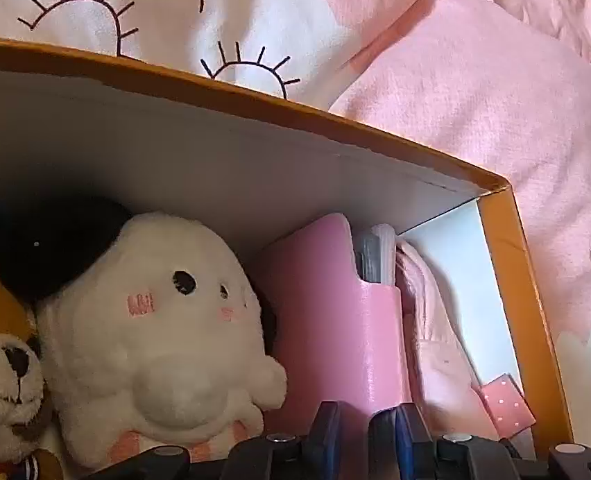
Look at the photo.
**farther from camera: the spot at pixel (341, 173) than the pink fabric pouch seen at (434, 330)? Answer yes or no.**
No.

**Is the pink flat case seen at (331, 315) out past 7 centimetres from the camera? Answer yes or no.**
Yes.

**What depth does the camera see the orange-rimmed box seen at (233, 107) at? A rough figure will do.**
11 centimetres.

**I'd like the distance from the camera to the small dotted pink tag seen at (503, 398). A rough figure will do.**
17 centimetres.

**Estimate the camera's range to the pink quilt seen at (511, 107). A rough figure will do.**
27 centimetres.

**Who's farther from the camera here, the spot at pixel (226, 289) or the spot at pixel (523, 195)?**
The spot at pixel (523, 195).

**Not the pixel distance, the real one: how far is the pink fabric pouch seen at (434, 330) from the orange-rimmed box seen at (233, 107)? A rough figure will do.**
11 centimetres.

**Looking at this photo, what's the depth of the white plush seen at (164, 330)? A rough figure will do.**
13 centimetres.

